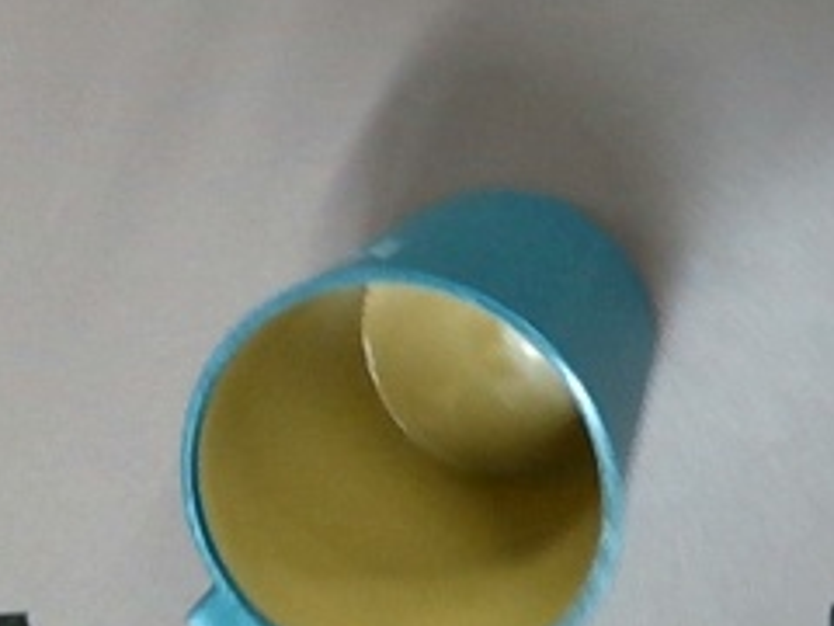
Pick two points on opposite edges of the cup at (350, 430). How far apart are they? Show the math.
Real size ≈ 8.3 cm
Edge pixels: (190, 410), (632, 465)
Apparent size = sqrt((632 - 190)^2 + (465 - 410)^2) = 445 px
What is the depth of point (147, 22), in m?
0.332
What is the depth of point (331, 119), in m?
0.328
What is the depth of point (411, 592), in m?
0.274
